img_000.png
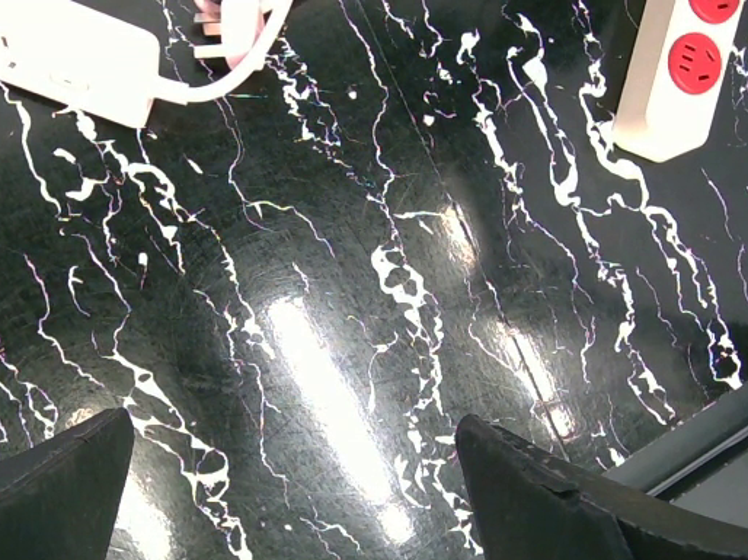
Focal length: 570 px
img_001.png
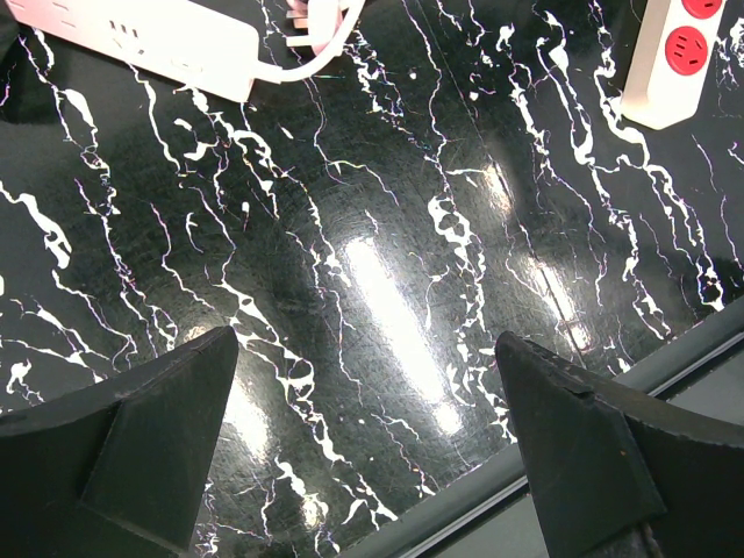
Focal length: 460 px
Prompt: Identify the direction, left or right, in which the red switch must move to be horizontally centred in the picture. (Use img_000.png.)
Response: Left.

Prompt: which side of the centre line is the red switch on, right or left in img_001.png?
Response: Right.

